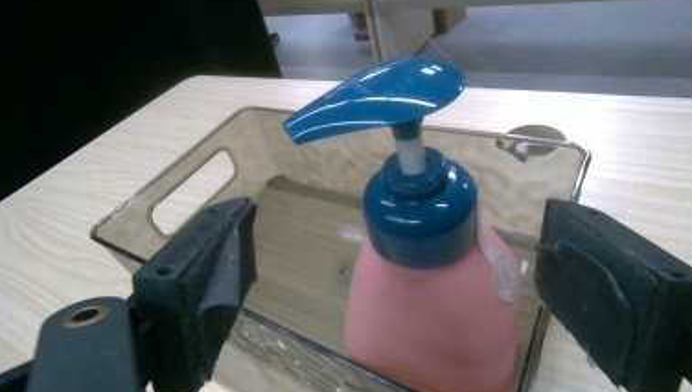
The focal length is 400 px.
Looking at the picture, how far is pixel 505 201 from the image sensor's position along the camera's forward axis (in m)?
0.261

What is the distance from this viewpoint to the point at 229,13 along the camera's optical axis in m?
1.299

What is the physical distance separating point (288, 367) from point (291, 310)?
0.054m

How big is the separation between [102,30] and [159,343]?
119.1 cm

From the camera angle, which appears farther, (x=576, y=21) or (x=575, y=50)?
(x=576, y=21)

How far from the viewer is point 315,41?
8.412 ft

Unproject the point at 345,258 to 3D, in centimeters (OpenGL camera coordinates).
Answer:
(0.0, -4.5, -29.0)

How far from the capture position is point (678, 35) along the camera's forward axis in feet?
5.286

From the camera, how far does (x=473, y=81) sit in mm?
1740

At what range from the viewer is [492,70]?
1.767m

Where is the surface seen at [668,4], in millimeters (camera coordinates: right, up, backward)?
(1524, 903, -1819)

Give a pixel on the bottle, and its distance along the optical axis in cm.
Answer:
[435,311], 12.9 cm

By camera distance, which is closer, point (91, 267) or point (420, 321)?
point (420, 321)

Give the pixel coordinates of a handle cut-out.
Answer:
(194,188)

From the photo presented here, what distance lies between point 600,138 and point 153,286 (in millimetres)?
353

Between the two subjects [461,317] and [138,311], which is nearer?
[138,311]

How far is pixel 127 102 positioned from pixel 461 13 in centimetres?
185.7

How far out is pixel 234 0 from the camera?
1.293 m

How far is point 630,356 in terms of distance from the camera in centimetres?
6.8
